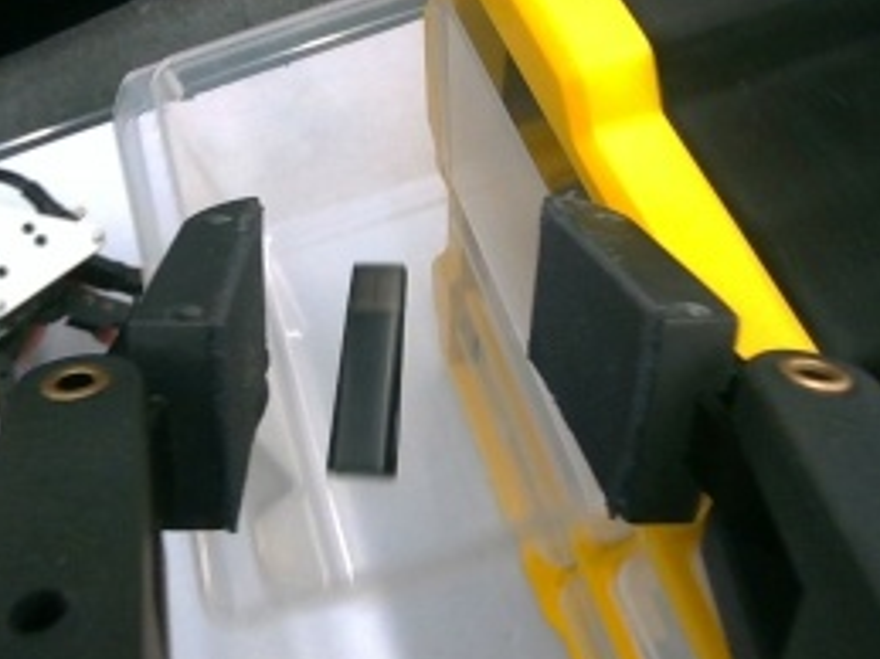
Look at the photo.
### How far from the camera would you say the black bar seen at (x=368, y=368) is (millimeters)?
Approximately 202 mm.

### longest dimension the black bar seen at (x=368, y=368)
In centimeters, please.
Approximately 6 cm.

